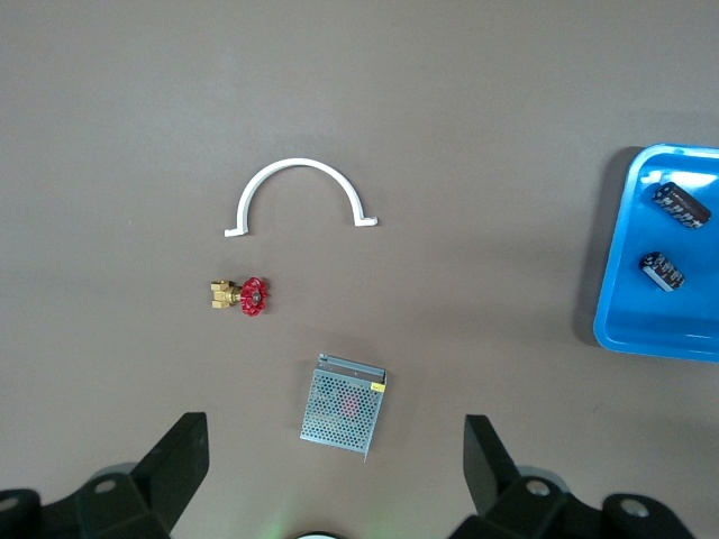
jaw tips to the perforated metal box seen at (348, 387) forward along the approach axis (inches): 16
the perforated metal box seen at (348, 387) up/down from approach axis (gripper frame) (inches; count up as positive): -5
